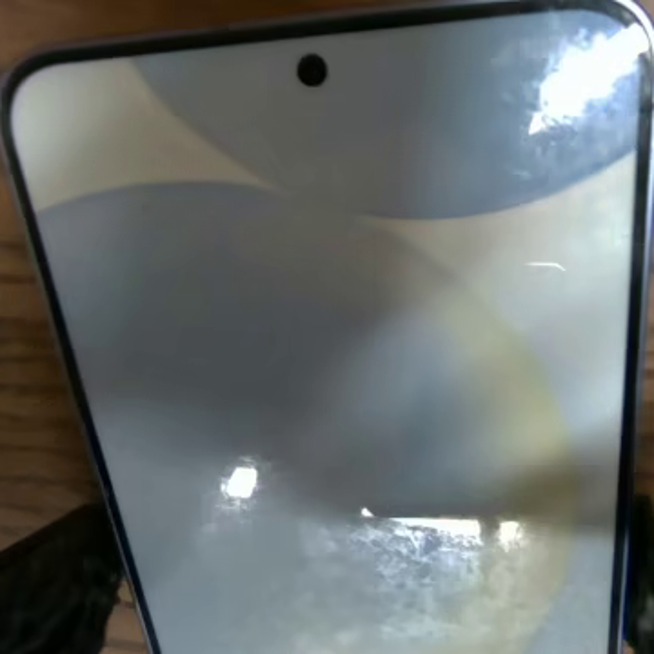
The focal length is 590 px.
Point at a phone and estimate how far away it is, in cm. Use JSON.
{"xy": [335, 197], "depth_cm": 6.8}
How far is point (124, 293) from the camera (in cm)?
7.4
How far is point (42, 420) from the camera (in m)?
0.091
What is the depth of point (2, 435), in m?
0.092
